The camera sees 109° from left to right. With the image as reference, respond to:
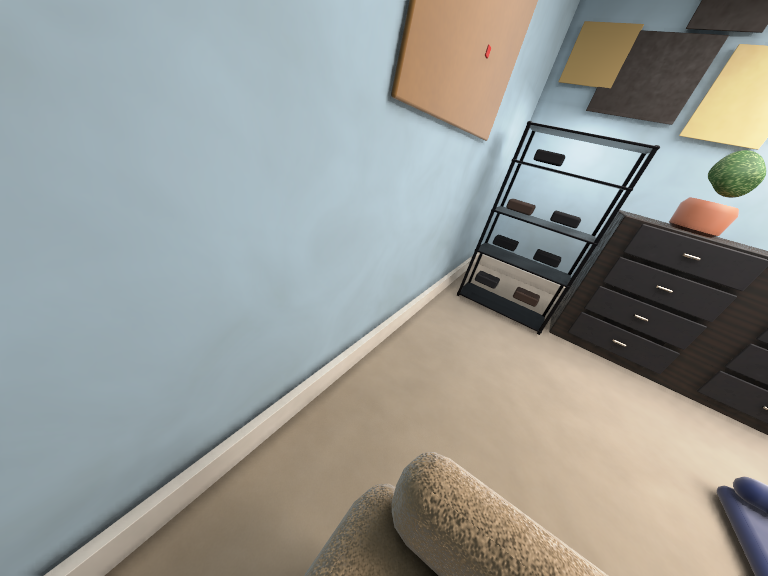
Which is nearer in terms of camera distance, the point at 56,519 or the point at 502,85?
the point at 56,519

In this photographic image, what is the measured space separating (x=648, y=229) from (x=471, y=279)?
1220mm

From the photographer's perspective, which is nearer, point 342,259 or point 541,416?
point 342,259

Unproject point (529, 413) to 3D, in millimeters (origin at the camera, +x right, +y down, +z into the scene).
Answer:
(742, 640, 1408)

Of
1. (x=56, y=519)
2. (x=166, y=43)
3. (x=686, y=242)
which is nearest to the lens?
(x=166, y=43)

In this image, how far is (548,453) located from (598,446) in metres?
0.312

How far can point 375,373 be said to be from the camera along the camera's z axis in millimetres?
1409

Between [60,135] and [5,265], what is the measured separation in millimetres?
187

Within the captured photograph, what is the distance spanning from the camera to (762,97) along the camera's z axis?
6.057ft

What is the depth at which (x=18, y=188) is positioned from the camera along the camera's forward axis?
1.139 feet

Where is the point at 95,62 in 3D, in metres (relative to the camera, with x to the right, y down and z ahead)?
(-0.370, -0.289, 0.354)

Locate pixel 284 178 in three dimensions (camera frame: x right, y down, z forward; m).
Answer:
(-0.238, -0.262, 0.660)

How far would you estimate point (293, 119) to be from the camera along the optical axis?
2.012ft

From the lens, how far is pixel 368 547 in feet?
1.519

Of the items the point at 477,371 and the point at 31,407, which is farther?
the point at 477,371

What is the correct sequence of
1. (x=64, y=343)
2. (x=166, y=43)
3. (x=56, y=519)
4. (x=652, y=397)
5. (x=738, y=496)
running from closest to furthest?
(x=166, y=43) < (x=64, y=343) < (x=56, y=519) < (x=738, y=496) < (x=652, y=397)

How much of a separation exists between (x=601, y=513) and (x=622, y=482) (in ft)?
0.781

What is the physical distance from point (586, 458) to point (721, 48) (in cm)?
286.8

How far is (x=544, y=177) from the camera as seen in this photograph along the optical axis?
265.2cm

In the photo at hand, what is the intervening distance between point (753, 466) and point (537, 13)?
2692 mm

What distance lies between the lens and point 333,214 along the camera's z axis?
863mm

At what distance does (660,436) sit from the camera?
4.835 feet

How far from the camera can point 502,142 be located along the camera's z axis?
83.41 inches
